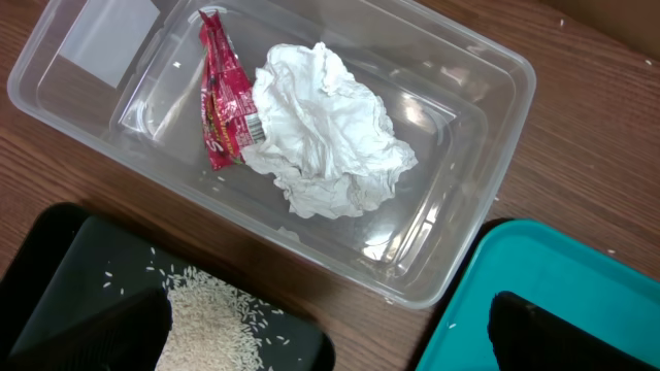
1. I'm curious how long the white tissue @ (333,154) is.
16.3 cm.
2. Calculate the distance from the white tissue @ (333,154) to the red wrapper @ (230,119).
9.7 cm.
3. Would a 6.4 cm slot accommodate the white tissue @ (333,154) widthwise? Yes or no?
No.
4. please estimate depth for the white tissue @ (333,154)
28.8 cm.
